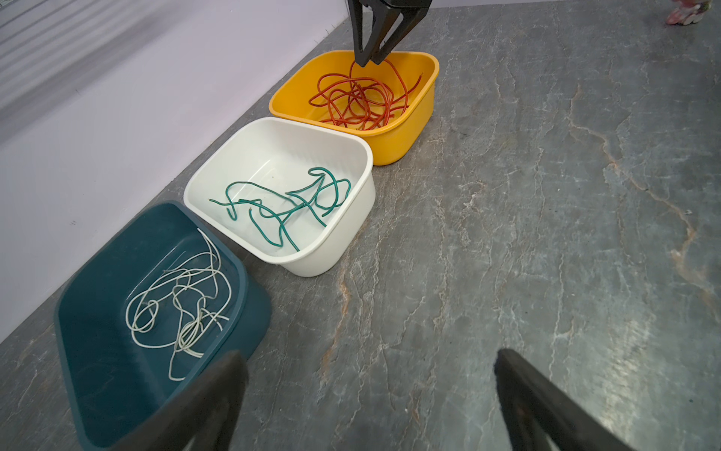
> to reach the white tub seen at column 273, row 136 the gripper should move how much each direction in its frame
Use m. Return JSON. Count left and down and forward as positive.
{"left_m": 0.137, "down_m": -0.022, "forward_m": 0.347}
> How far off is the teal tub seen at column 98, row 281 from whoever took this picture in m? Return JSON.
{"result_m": 0.316}
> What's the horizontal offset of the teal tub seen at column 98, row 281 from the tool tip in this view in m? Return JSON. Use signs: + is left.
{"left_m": 0.330}
